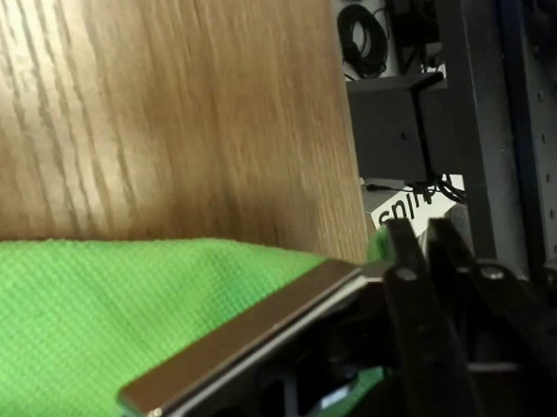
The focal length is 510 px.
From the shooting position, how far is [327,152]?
0.20m

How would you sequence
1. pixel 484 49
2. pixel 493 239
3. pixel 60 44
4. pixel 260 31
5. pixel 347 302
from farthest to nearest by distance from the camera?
pixel 493 239 → pixel 484 49 → pixel 260 31 → pixel 60 44 → pixel 347 302

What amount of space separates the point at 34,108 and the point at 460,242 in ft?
0.39

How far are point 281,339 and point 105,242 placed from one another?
0.07 meters

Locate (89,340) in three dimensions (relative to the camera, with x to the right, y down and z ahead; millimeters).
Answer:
(-49, 35, 141)

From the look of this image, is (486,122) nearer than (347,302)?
No

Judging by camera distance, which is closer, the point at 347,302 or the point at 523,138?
the point at 347,302

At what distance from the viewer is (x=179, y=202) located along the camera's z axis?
0.535ft

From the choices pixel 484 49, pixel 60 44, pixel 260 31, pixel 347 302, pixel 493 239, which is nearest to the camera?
pixel 347 302

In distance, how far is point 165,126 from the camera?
0.16 metres

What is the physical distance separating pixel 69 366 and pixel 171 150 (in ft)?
0.21

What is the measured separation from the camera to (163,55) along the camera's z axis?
0.15 metres

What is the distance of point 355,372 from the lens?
0.12 metres

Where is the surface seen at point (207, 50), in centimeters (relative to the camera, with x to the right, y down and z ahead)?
(-2.2, -5.0, 16.4)

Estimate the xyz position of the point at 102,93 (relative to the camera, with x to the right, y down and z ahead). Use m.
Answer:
(-0.047, -0.031, 0.145)

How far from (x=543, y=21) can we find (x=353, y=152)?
154 millimetres

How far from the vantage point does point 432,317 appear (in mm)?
102

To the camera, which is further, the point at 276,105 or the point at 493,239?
the point at 493,239

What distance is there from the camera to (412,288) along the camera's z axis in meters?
0.12

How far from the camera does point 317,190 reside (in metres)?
0.20

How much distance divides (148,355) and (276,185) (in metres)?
0.07

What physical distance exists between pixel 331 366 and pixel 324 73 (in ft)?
0.41

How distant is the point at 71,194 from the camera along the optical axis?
0.468 feet
